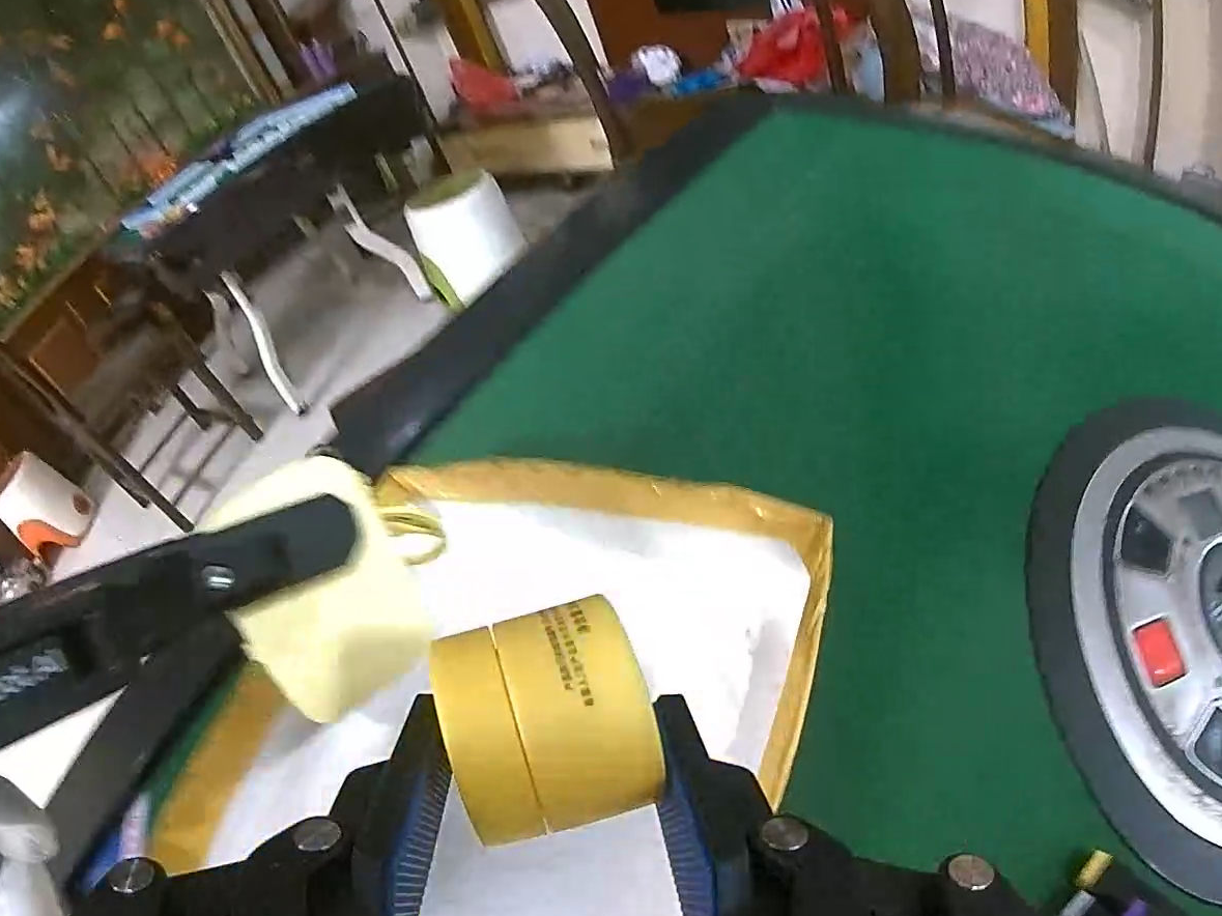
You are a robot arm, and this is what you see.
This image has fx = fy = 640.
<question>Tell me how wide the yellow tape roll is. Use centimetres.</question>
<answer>About 3.5cm.</answer>
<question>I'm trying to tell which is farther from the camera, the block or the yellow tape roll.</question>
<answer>The block.</answer>
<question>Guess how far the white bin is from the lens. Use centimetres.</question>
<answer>About 151.8cm.</answer>
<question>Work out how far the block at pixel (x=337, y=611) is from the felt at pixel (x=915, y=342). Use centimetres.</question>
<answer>About 28.2cm.</answer>
